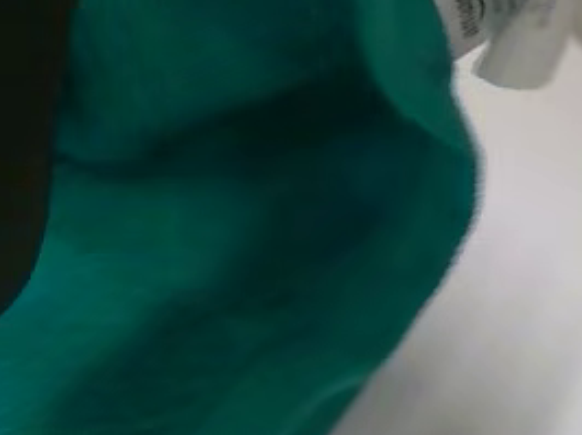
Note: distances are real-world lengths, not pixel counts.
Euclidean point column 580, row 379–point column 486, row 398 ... 5cm
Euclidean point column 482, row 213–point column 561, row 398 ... 10cm
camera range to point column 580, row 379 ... 31cm
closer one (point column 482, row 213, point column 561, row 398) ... point column 561, row 398
